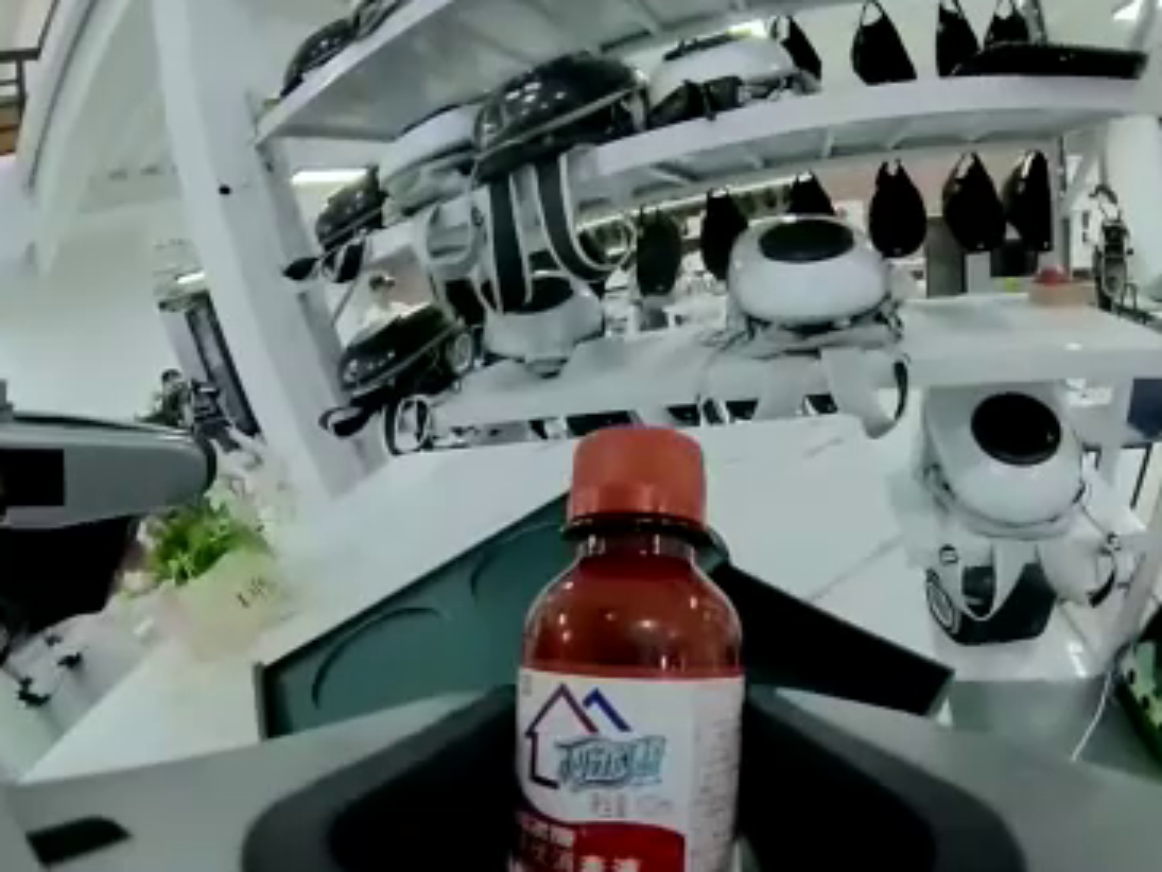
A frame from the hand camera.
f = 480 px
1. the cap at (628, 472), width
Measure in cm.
About 2.0 centimetres, judging by the image.
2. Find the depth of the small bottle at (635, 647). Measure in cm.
Roughly 9.3 centimetres.
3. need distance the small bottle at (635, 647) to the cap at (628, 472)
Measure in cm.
I'd say 3.8 centimetres.
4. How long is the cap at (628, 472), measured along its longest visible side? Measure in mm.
Probably 31 millimetres.
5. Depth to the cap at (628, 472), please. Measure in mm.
Roughly 107 millimetres.
